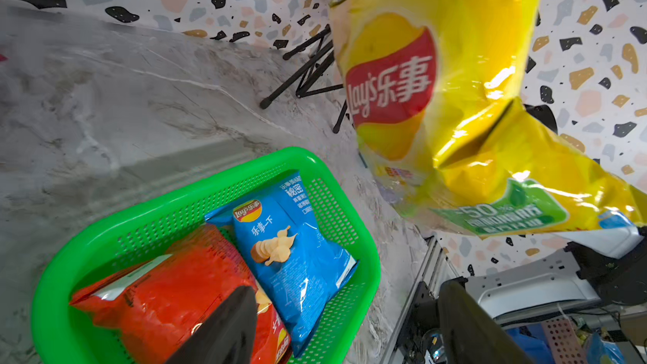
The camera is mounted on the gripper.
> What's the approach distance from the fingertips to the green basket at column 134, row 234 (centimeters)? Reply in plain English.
Along the gripper's pointing direction, the green basket at column 134, row 234 lies ahead of the fingertips by 13.0 cm.
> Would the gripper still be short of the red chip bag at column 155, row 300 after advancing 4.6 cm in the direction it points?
yes
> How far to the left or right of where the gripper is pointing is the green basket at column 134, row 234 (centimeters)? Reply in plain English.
Lining my fingers up with the green basket at column 134, row 234 takes a sideways move of 21.0 cm to the left.
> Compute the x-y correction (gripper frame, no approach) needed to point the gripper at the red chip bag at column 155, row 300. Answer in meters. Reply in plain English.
The in-plane displacement from the gripper axis to the red chip bag at column 155, row 300 amounts to 0.168 m to the left and 0.125 m down.
